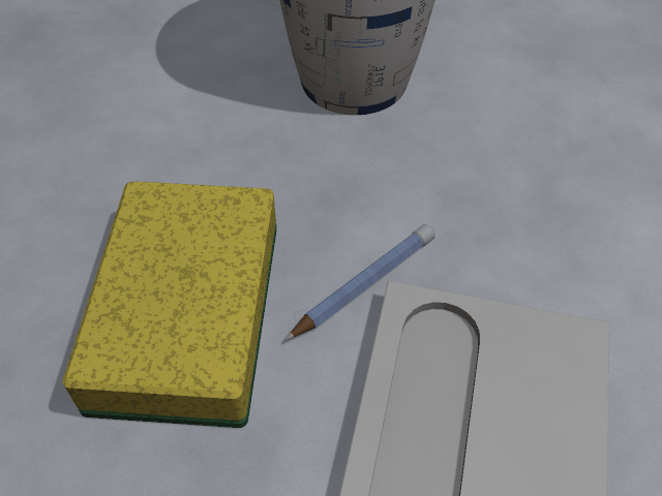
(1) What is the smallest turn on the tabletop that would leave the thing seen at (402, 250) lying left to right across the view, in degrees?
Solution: 42 deg
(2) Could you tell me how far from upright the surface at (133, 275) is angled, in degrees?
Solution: 90 deg
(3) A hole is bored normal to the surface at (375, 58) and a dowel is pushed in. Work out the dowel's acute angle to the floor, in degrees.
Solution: 8 deg
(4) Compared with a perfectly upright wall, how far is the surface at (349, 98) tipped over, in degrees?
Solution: 12 deg
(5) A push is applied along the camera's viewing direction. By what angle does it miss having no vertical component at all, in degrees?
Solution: 52 deg
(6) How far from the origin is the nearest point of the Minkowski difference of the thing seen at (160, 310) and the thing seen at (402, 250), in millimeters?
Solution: 11 millimeters
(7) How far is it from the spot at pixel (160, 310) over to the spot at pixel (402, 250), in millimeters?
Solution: 113 millimeters
